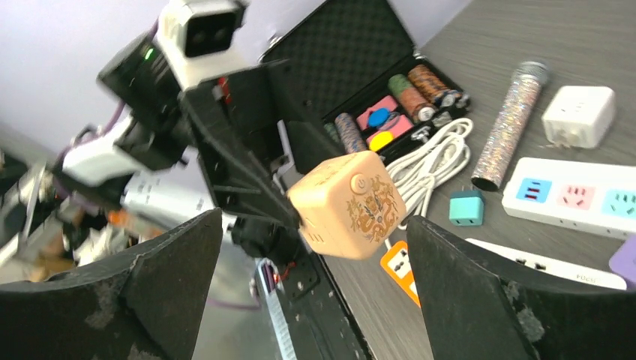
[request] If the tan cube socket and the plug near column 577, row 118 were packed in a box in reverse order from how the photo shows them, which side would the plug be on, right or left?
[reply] left
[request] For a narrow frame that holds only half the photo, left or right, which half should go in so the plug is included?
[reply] right
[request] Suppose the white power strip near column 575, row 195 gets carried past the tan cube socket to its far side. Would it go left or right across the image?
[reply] left
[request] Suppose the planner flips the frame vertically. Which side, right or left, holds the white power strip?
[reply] right
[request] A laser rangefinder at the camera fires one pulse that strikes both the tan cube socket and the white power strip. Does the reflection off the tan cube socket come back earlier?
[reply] yes
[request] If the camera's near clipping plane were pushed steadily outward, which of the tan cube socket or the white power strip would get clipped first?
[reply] the tan cube socket
